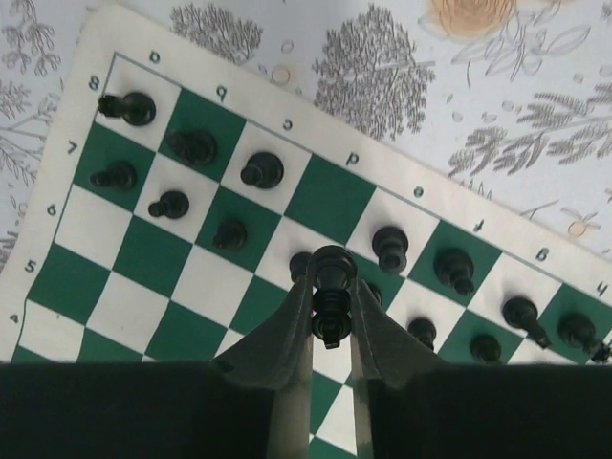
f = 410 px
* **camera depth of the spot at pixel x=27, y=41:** 22 cm
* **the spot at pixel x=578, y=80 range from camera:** 19 cm
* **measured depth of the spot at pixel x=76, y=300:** 25 cm
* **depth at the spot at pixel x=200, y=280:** 24 cm
